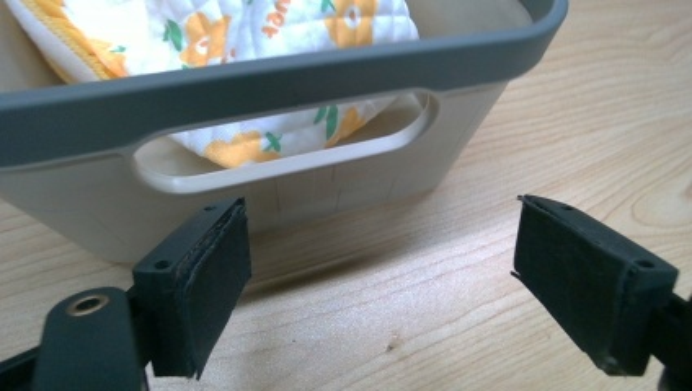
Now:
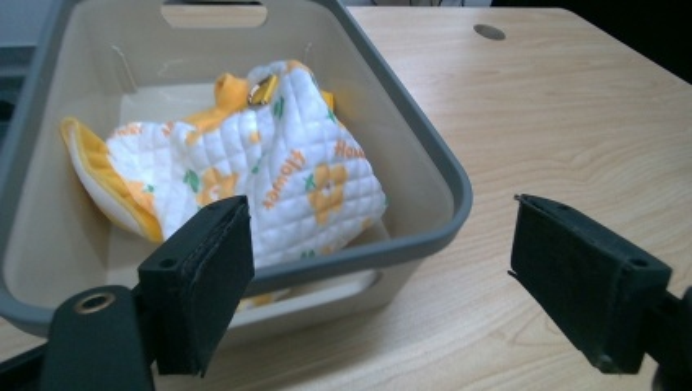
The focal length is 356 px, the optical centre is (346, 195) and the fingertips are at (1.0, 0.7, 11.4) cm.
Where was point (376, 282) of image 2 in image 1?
[426, 129]
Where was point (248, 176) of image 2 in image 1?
[243, 12]
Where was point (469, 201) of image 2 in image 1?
[562, 7]
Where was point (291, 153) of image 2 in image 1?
out of view
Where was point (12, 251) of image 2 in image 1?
out of view
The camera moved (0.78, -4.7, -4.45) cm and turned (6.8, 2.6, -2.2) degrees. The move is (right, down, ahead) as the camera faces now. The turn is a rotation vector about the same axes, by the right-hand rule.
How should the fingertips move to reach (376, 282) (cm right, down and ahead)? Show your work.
Same point in image 1: (426, 129)
Lens distortion: small
With the camera's turn undone = (426, 129) rotated by (-6.8, -2.6, 2.2) degrees = (410, 175)
Parallax in y = 175 − 282 = -107 px
Pixels from centre = 175 − 195 = -20 px
Depth = (focal length × move down − pixels from centre × move ahead) / parallax = (356 × (-4.7) − (-20) × (-4.45)) / (-107) = (-1673.2 − 89) / (-107) = -1762.2 / (-107) = 16.5 cm
Right of the camera = (x − centre x) × depth / focal length = (376 − 346) × 16.5 / 356 = 1.4 cm
Down from the camera = (y − centre y) × depth / focal length = (282 − 195) × 16.5 / 356 = 4.0 cm
From the fingertips = (right, down, depth) − fingertips = (1.4, 4.0, 16.5) − (1.0, 0.7, 11.4) = (0.4, 3.3, 5.1) cm
Between the fingers? no
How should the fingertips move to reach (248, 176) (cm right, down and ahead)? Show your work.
Same point in image 1: (243, 12)
Lens distortion: small
With the camera's turn undone = (243, 12) rotated by (-6.8, -2.6, 2.2) degrees = (237, 57)
Parallax in y = 57 − 176 = -119 px
Pixels from centre = 57 − 195 = -138 px
Depth = (focal length × move down − pixels from centre × move ahead) / parallax = (356 × (-4.7) − (-138) × (-4.45)) / (-119) = (-1673.2 − 614.1) / (-119) = -2287.3 / (-119) = 19.2 cm
Right of the camera = (x − centre x) × depth / focal length = (248 − 346) × 19.2 / 356 = -5.3 cm
Down from the camera = (y − centre y) × depth / focal length = (176 − 195) × 19.2 / 356 = -1.0 cm
From the fingertips = (right, down, depth) − fingertips = (-5.3, -1.0, 19.2) − (1.0, 0.7, 11.4) = (-6.3, -1.7, 7.8) cm
Between the fingers? no
